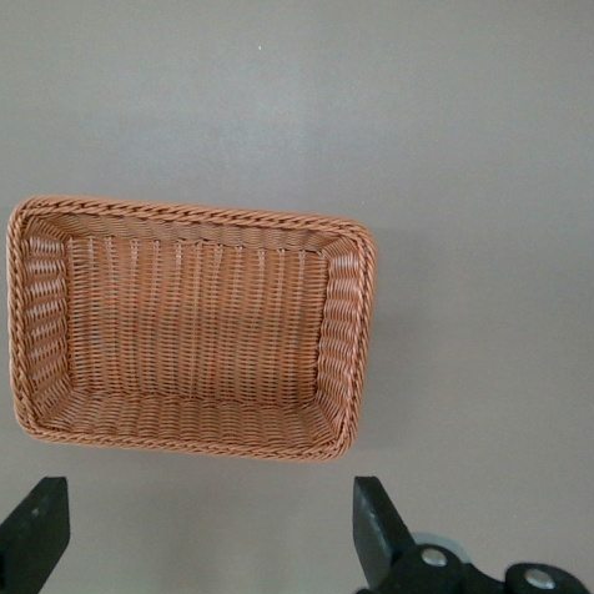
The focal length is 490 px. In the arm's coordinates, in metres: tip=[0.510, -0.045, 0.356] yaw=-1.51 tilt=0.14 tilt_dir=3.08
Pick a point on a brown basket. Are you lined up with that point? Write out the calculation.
Brown basket: pixel (201, 330)
Where the gripper would land: (237, 288)
Gap right in the picture ≈ -0.040 m
Gap up in the picture ≈ -0.044 m
Picture right, in the arm's axes = (cos(yaw), sin(yaw)) = (cos(-1.51), sin(-1.51)) = (0.061, -0.998)
Picture up, in the arm's axes = (-sin(yaw), cos(yaw)) = (0.998, 0.061)
Move = gap right × picture right + gap up × picture up = -0.040 × (0.061, -0.998) + (-0.044) × (0.998, 0.061) = (-0.046, 0.037) m
Target = tip + move = (0.510, -0.045) + (-0.046, 0.037) = (0.464, -0.008) m
Length of the move = √((-0.046)² + 0.037²) = 0.059 m
Lined up (within 0.02 m)? 0.059 ≥ 0.02, so no
